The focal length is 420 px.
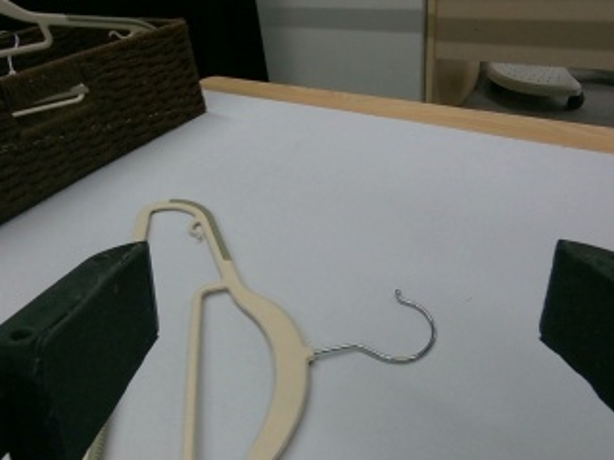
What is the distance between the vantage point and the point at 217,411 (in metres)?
0.232

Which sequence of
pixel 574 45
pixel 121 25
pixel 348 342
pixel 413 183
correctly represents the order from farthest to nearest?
pixel 574 45
pixel 121 25
pixel 413 183
pixel 348 342

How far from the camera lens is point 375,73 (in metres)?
1.567

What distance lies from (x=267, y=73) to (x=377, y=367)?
1717 millimetres

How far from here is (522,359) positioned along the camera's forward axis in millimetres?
231

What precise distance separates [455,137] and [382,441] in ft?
1.058

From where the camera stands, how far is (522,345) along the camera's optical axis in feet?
0.779

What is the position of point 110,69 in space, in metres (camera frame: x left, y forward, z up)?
(0.216, 0.457, 0.176)

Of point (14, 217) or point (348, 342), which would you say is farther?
point (14, 217)

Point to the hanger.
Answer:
(286, 355)

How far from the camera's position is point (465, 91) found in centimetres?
182.8

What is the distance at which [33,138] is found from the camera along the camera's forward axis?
416mm

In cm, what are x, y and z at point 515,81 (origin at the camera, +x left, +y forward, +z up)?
(-86.1, 170.6, 61.5)

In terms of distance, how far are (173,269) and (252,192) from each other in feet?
0.367

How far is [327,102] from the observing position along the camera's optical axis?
584mm

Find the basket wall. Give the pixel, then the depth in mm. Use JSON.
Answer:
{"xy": [20, 135], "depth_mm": 405}

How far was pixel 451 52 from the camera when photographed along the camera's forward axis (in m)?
1.432

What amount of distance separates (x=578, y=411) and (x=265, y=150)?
0.366m

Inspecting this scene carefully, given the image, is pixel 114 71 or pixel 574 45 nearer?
pixel 114 71
